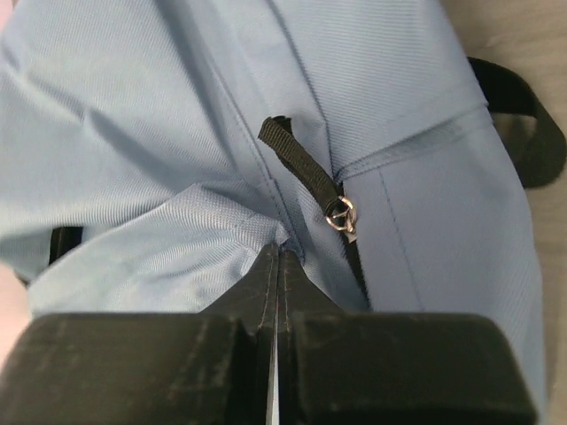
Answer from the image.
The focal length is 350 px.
- nearer to lens (pixel (314, 358) / pixel (322, 116)): pixel (314, 358)
- depth reading for pixel (20, 220): 0.171m
- pixel (42, 215) observed depth: 0.169m
- distant one of pixel (263, 387), pixel (30, 171): pixel (30, 171)
- distance from pixel (30, 171) to pixel (322, 116): 0.144m
- pixel (276, 124) observed depth: 0.139m
